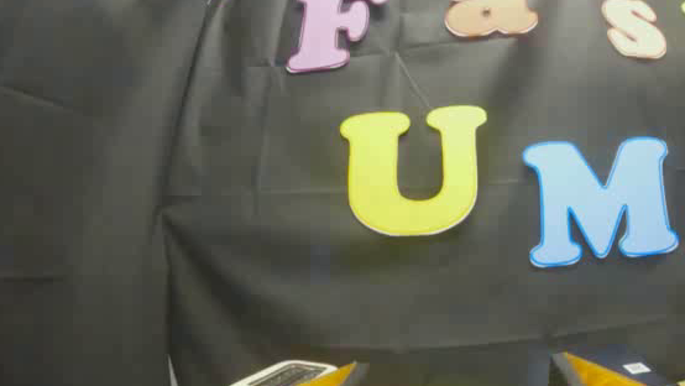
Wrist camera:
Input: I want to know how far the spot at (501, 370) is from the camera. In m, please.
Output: 0.550 m
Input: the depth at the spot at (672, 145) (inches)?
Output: 29.2 in
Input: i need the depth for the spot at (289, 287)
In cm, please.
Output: 92.6 cm
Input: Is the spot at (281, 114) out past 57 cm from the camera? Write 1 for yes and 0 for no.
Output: 1
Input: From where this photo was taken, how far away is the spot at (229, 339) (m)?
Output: 0.957 m
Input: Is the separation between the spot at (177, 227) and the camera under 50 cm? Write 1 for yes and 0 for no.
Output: 0
